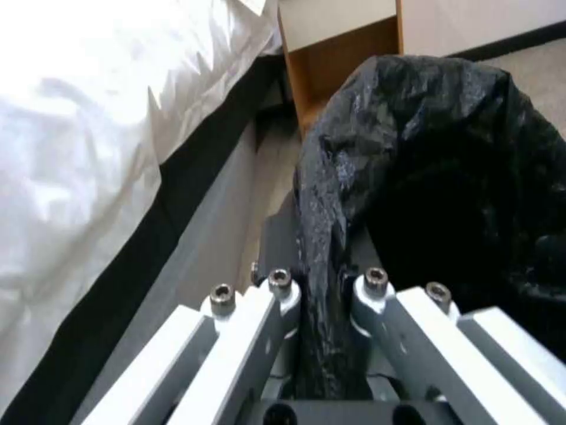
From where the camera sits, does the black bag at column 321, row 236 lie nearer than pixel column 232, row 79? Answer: Yes.
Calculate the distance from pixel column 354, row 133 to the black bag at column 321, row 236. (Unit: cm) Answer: 3.9 centimetres.
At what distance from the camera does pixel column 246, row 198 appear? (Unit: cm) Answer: 85.4 centimetres.
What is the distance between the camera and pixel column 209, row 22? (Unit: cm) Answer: 62.0 centimetres.
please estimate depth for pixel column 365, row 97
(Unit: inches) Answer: 4.8 inches.
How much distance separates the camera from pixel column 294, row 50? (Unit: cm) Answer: 101.8 centimetres.
